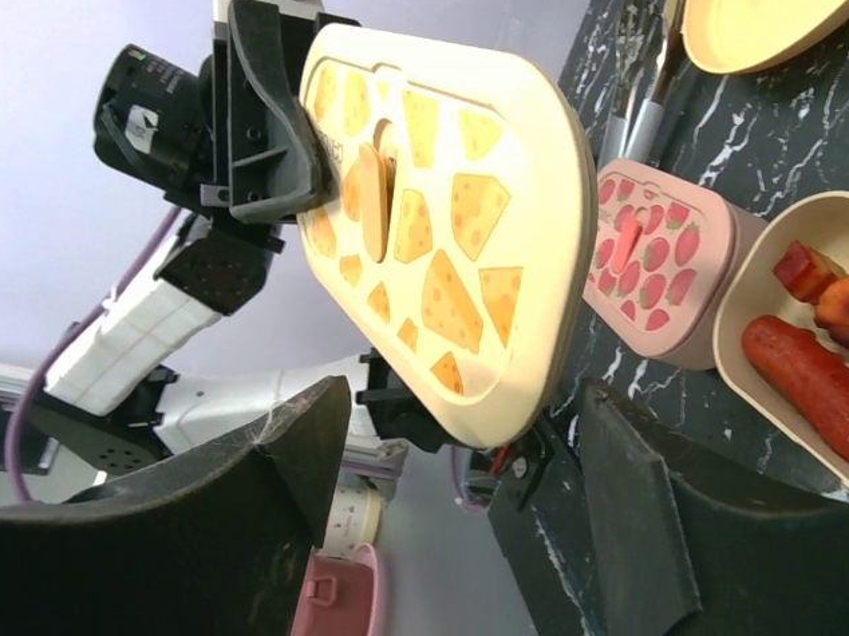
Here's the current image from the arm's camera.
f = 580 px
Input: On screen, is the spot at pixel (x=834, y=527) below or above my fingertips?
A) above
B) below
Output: B
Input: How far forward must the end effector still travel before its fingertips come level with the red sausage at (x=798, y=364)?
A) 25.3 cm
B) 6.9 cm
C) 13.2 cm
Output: B
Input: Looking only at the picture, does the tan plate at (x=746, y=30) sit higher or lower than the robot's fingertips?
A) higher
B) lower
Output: A
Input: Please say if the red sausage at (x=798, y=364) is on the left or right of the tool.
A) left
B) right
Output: B
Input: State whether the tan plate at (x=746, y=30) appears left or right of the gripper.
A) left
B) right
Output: B
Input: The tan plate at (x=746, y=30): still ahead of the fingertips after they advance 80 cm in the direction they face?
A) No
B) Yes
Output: A
